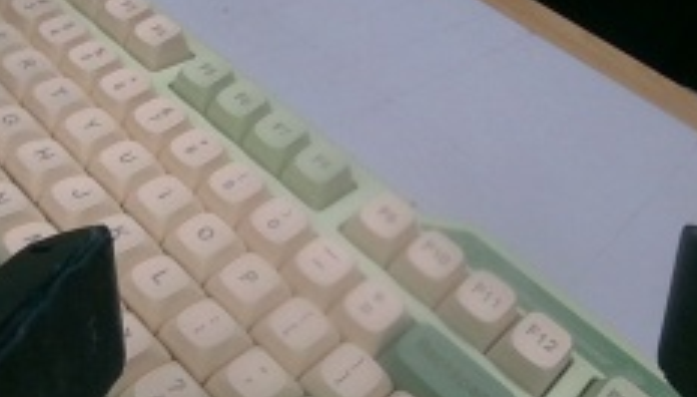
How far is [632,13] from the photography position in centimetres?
164.1

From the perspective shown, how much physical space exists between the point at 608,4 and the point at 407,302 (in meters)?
1.714

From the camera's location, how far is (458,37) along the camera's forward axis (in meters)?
0.387

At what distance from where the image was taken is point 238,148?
217 mm

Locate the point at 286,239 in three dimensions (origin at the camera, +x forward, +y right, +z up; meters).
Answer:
(0.185, -0.017, -0.012)

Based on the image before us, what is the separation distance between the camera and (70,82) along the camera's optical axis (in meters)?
0.216

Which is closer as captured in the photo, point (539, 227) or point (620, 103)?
point (539, 227)

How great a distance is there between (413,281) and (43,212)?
10.7 cm

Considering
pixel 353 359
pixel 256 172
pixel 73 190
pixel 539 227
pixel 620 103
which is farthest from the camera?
pixel 620 103

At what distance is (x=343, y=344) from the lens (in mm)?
166

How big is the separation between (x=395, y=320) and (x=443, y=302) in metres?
0.019

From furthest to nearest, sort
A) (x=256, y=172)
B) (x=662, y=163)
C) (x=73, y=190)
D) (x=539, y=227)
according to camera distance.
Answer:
(x=662, y=163), (x=539, y=227), (x=256, y=172), (x=73, y=190)

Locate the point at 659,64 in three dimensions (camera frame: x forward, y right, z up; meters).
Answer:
(1.619, 0.757, 0.324)

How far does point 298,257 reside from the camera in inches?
7.15

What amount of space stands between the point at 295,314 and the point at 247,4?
0.230 metres

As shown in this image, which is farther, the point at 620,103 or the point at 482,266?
the point at 620,103

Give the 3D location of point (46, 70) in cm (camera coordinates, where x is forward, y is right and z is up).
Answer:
(21.9, -10.1, 4.2)

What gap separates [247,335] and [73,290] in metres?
0.089

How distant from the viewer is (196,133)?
8.20 inches

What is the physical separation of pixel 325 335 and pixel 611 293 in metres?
0.142

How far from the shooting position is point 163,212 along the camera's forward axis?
186 millimetres

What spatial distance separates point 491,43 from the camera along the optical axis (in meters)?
0.392
